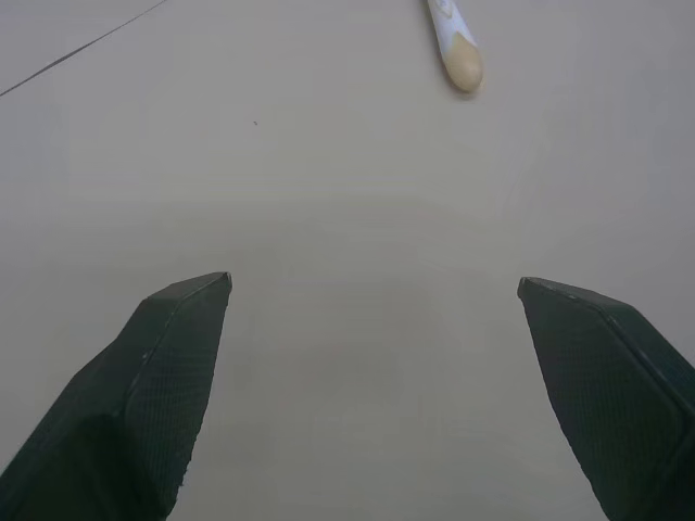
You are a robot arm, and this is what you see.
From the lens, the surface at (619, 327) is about 68 mm away.
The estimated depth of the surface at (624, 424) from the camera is 65 mm.
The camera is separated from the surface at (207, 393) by 84 mm.
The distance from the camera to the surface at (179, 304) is 73 mm.
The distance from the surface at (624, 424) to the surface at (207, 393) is 73 mm.
